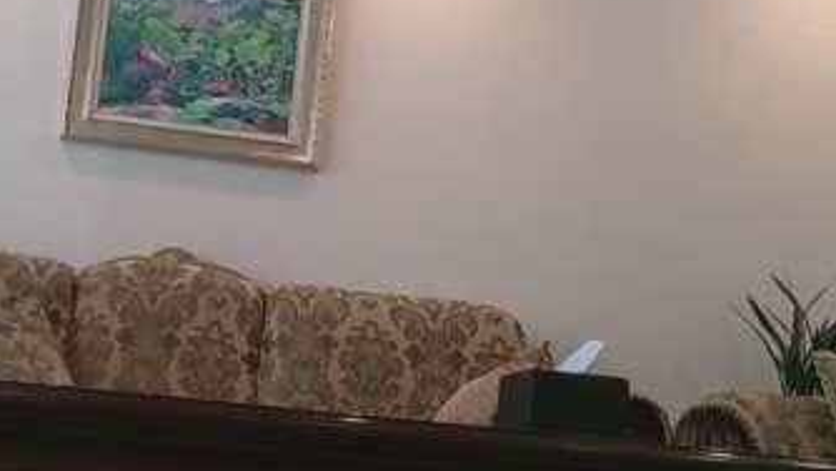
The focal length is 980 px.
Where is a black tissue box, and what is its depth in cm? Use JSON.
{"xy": [589, 404], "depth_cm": 113.9}
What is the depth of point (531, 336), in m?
3.081
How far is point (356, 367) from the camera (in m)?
2.689
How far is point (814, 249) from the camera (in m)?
3.272
